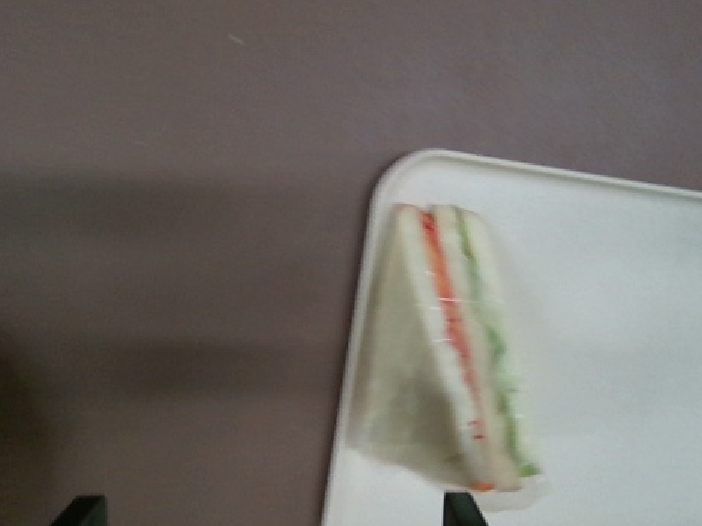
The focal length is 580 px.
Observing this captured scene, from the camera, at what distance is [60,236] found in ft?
1.037

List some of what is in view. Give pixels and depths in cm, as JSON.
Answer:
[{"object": "sandwich", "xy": [452, 357], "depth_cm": 28.2}, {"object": "tray", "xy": [684, 357], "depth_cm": 36.0}]

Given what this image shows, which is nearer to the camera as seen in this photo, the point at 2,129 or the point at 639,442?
the point at 2,129

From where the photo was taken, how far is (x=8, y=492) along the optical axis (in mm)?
340

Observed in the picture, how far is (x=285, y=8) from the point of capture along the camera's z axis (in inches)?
12.02

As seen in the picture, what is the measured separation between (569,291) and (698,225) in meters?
0.087

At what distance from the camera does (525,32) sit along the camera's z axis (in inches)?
12.51

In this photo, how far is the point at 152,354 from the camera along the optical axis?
1.093 feet

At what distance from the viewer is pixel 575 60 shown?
0.323 m

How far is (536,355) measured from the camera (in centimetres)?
35.2

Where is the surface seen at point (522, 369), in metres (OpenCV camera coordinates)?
(0.105, 0.065, 0.351)

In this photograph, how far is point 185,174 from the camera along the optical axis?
12.45 inches

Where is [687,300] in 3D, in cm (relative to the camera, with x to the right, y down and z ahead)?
(20.7, 2.3, 35.3)

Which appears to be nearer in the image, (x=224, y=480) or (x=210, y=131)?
(x=210, y=131)

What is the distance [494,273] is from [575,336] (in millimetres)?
67

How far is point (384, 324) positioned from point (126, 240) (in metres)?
0.151

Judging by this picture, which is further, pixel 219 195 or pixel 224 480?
pixel 224 480

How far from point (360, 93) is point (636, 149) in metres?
0.163
